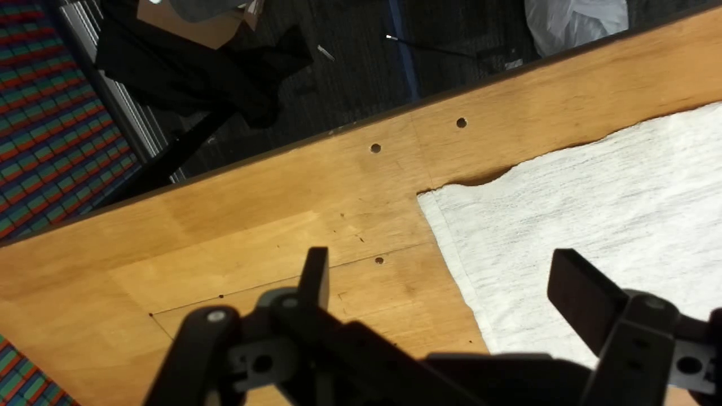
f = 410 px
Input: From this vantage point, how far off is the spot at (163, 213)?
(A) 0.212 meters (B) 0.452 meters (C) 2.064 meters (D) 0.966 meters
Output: B
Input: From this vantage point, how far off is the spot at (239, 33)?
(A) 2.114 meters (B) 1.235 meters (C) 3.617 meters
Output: B
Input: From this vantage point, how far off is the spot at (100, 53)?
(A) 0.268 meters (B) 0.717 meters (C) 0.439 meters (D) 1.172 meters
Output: D
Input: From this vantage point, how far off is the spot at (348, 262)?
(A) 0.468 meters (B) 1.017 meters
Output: A
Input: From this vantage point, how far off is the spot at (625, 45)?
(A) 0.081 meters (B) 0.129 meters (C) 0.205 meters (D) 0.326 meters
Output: D
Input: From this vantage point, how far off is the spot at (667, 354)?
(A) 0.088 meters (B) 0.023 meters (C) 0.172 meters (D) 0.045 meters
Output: A
